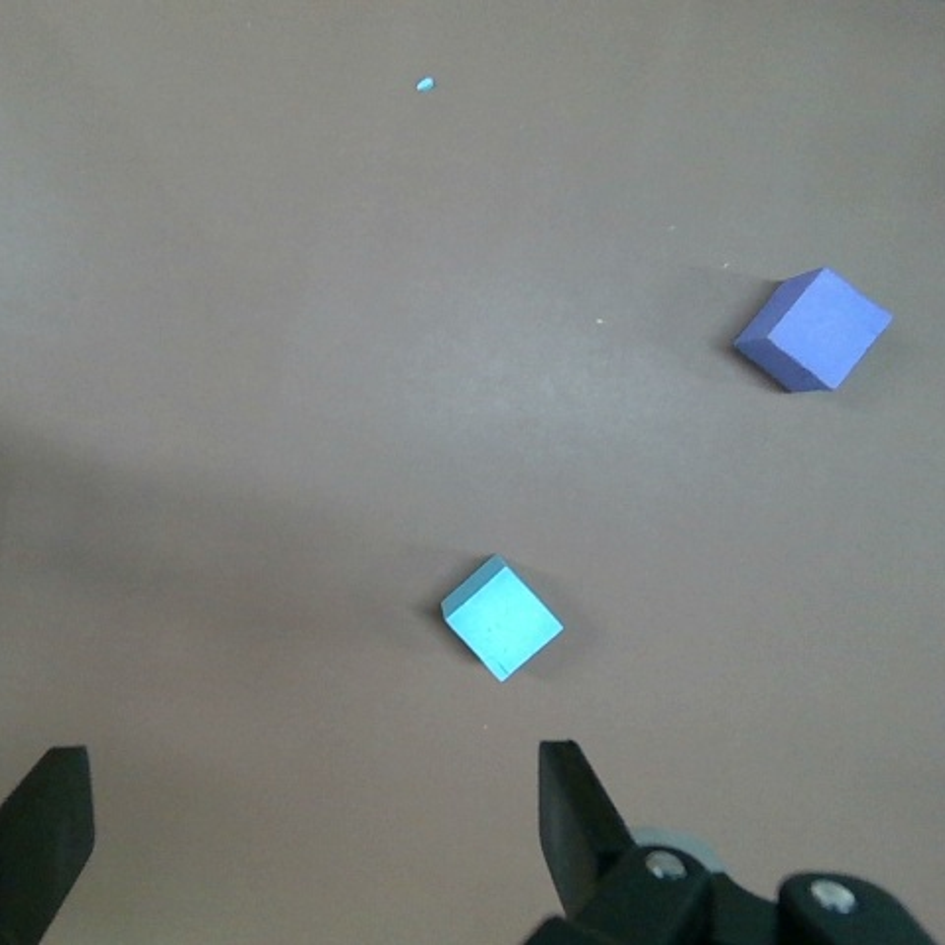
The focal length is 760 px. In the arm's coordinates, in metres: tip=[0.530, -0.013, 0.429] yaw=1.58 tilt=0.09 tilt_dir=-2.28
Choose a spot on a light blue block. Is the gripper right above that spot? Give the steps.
Light blue block: pixel (501, 619)
Where the gripper would land: (386, 520)
Error right in the image ≈ 0.082 m
Error up in the image ≈ -0.064 m
Image right, in the arm's axes = (cos(yaw), sin(yaw)) = (cos(1.58), sin(1.58)) = (-0.009, 1.000)
Image up, in the arm's axes = (-sin(yaw), cos(yaw)) = (-1.000, -0.009)
Move = error right × image right + error up × image up = 0.082 × (-0.009, 1.000) + (-0.064) × (-1.000, -0.009) = (0.063, 0.083) m
Goal = tip + move = (0.530, -0.013) + (0.063, 0.083) = (0.593, 0.070) m
Distance to move = √(0.063² + 0.083²) = 0.104 m
Lined up (within 0.02 m)? 0.104 ≥ 0.02, so no
